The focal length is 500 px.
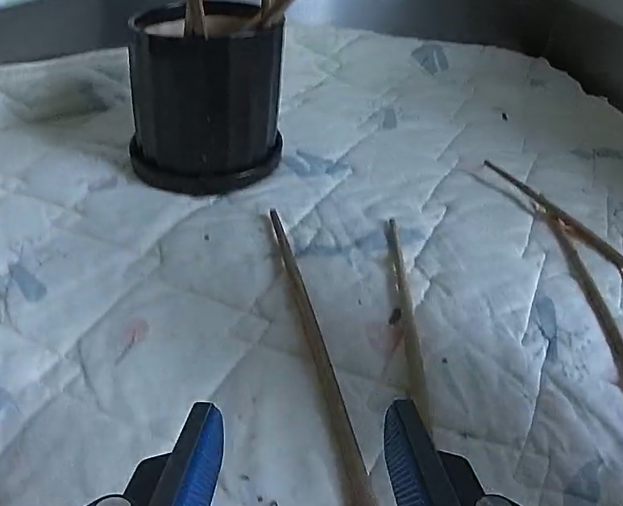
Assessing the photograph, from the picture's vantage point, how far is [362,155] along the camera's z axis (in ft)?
1.261

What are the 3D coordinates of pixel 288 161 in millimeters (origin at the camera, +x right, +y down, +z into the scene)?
(-17, -69, 368)

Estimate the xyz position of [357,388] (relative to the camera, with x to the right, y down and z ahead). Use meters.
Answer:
(0.021, 0.063, 0.222)

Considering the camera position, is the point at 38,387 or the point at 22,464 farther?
the point at 38,387

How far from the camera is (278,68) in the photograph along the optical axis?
31.4cm

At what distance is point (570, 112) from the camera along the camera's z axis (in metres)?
0.500

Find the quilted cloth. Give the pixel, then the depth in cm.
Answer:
(19, 304), 23.8 cm

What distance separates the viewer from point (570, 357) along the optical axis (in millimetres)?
245

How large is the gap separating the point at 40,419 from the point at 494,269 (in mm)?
266

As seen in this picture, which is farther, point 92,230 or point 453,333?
point 92,230

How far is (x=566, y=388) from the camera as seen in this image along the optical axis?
229 mm

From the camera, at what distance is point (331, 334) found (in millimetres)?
246

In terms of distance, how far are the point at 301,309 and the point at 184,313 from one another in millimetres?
60

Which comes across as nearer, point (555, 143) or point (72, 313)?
point (72, 313)

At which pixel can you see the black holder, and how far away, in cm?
[208,103], 29.2 cm

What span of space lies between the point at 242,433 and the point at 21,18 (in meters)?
0.395

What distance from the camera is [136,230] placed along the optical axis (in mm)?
293

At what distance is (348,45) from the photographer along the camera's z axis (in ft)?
1.618

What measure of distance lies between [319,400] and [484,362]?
8.9cm
